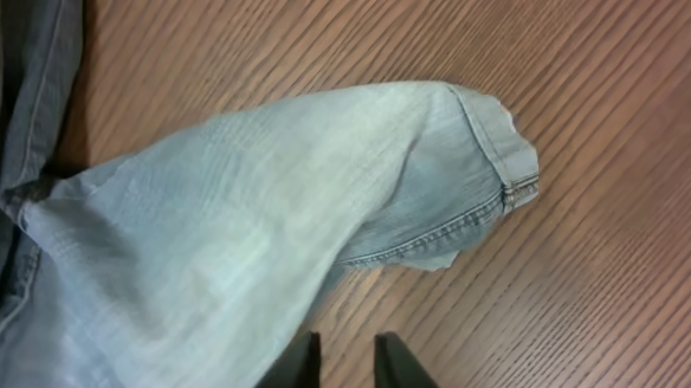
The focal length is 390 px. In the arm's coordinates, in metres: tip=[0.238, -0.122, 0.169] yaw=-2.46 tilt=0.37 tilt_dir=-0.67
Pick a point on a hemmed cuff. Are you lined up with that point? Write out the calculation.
Hemmed cuff: pixel (503, 178)
Spot straight below the gripper: (367, 250)
Error right in the image ≈ 0.083 m
Error up in the image ≈ 0.047 m
Image right, in the arm's axes = (cos(yaw), sin(yaw)) = (cos(-2.46), sin(-2.46)) = (-0.777, -0.630)
Image up, in the arm's axes = (-sin(yaw), cos(yaw)) = (0.630, -0.777)
Move = error right · image right + error up · image up = 0.083 · (-0.777, -0.630) + 0.047 · (0.630, -0.777) = (-0.035, -0.089) m
Goal = tip + move = (0.238, -0.122) + (-0.035, -0.089) = (0.203, -0.211) m
Distance to move = √((-0.035)² + (-0.089)²) = 0.096 m
Lined up (within 0.02 m)? 0.096 ≥ 0.02, so no
